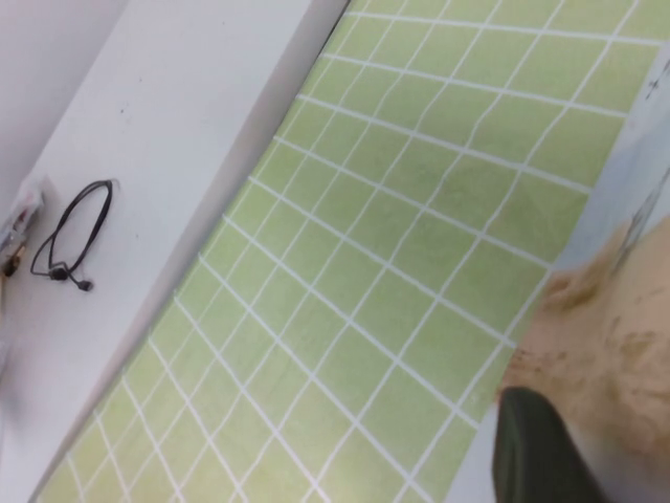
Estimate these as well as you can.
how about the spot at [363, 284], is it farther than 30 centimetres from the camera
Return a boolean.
True
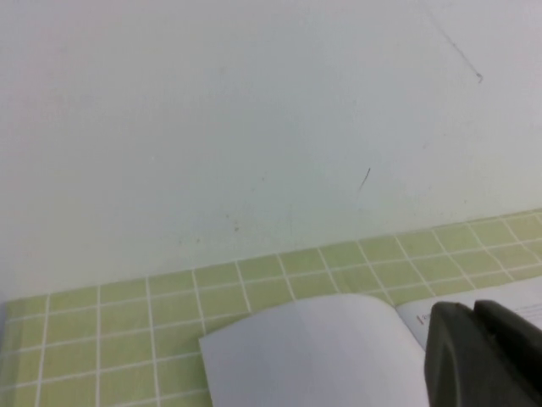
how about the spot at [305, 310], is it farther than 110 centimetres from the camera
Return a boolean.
False
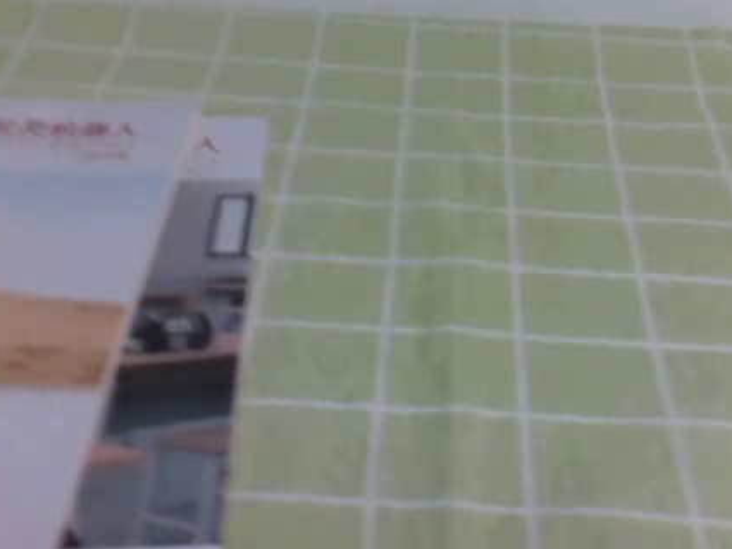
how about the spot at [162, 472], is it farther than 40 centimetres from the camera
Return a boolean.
False
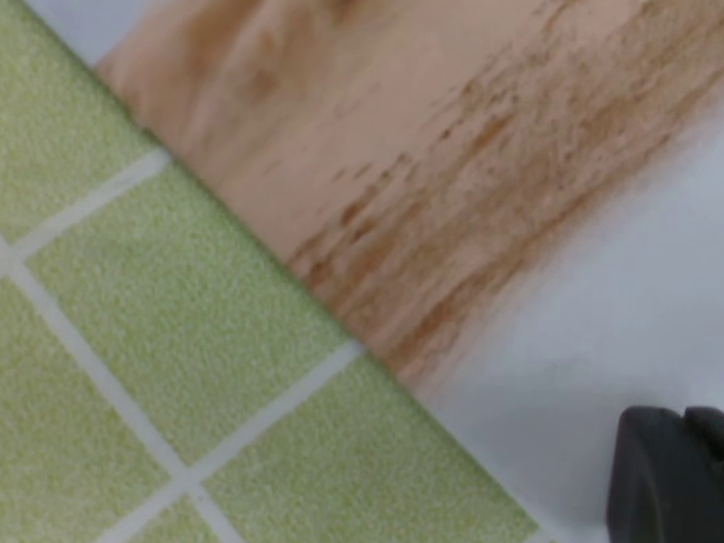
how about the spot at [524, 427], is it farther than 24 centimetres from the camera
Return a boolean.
False
